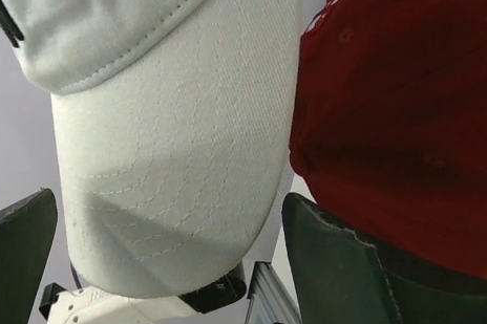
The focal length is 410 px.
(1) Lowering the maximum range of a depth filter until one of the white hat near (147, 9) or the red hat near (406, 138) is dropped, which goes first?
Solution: The red hat.
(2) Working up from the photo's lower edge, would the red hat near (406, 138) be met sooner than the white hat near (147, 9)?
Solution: Yes.
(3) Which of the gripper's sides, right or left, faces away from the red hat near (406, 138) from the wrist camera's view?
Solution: Left.
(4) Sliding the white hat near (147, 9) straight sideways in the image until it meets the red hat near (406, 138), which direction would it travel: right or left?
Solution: Right.
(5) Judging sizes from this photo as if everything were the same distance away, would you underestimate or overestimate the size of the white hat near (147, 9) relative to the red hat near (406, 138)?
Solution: Overestimate.
